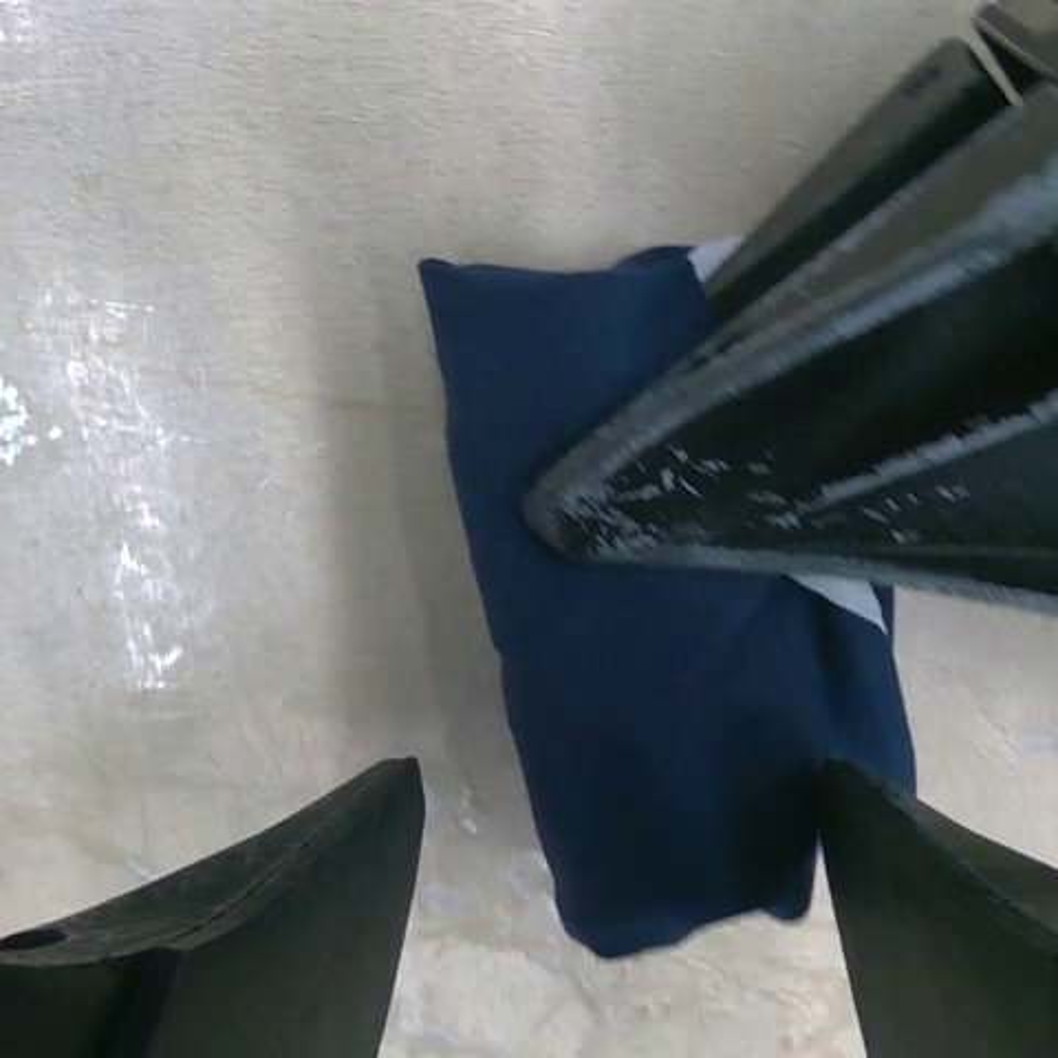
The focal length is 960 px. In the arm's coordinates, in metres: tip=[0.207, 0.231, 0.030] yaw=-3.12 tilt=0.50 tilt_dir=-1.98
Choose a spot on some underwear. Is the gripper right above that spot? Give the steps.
Underwear: at (675, 682)
Spot straight below the gripper: (619, 776)
Offset right in the picture ≈ 0.009 m
Offset up in the picture ≈ 0.015 m
Picture right, in the arm's axes = (cos(yaw), sin(yaw)) = (cos(-3.12), sin(-3.12)) = (-1.000, -0.022)
Picture up, in the arm's axes = (-sin(yaw), cos(yaw)) = (0.022, -1.000)
Move = offset right × picture right + offset up × picture up = 0.009 × (-1.000, -0.022) + 0.015 × (0.022, -1.000) = (-0.009, -0.015) m
Target = tip + move = (0.207, 0.231) + (-0.009, -0.015) = (0.198, 0.216) m
Length of the move = √((-0.009)² + (-0.015)²) = 0.017 m
Lined up (within 0.02 m)? 0.017 < 0.02, so yes
